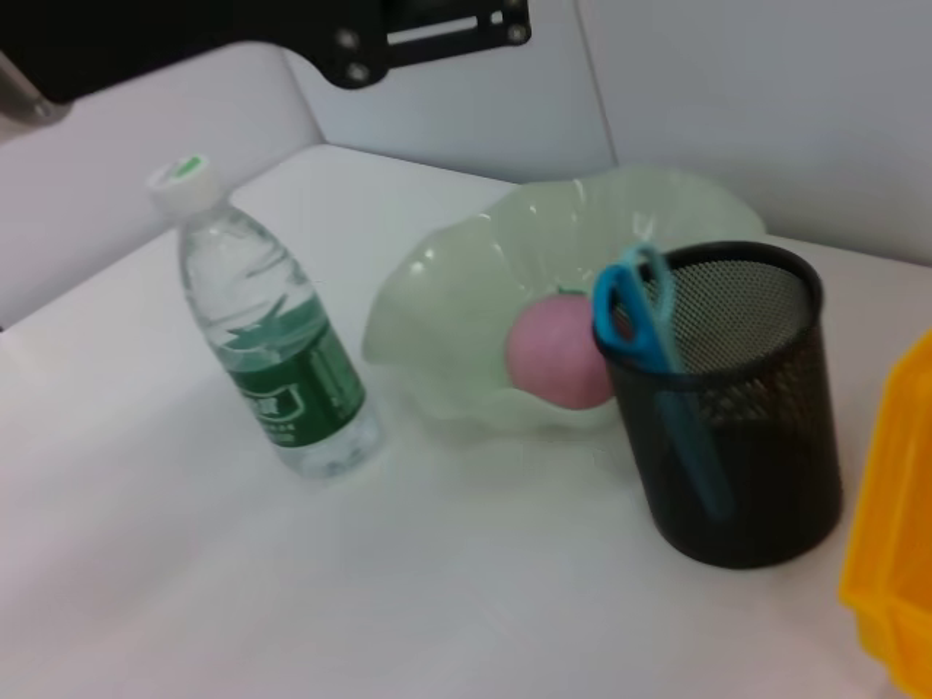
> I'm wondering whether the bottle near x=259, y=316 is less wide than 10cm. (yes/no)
Yes.
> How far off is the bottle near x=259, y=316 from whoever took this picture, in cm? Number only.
42.3
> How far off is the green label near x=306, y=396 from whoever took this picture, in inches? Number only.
17.5
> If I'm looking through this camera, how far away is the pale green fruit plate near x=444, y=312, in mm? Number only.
526
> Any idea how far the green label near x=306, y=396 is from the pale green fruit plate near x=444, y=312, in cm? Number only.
11.5
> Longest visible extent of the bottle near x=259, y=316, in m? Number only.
0.178
